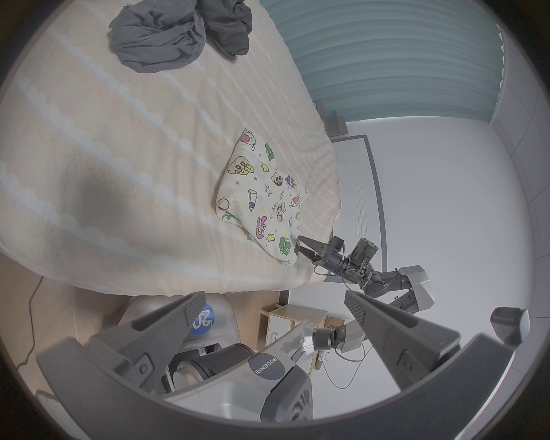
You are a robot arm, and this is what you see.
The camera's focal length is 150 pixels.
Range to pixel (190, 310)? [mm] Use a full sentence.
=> From where the picture was taken, pixel (190, 310) is about 77 mm away.
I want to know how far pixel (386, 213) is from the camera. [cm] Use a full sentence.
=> Seen from the camera, pixel (386, 213) lies at a depth of 103.8 cm.
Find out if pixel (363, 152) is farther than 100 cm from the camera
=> yes
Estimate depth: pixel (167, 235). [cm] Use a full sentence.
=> From the viewpoint of this photo, pixel (167, 235) is 16.0 cm away.
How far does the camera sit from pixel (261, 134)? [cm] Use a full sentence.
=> In this image, the depth of pixel (261, 134) is roughly 35.4 cm.
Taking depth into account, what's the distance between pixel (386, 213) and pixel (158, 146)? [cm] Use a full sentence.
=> Going straight from pixel (386, 213) to pixel (158, 146) covers 138.5 cm.
